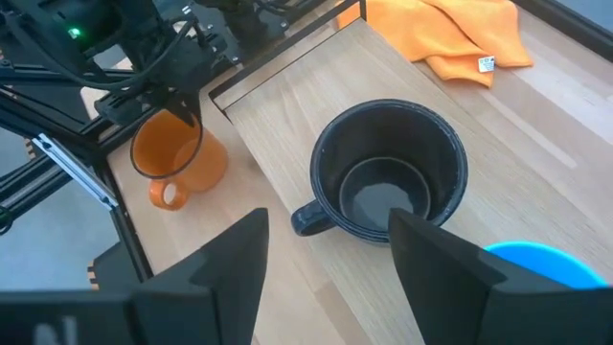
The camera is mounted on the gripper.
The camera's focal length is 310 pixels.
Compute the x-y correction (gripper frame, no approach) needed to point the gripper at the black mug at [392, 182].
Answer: It's 6.6 centimetres to the right and 5.0 centimetres down in the gripper's frame.
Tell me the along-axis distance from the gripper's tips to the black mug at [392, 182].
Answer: Approximately 16.1 centimetres.
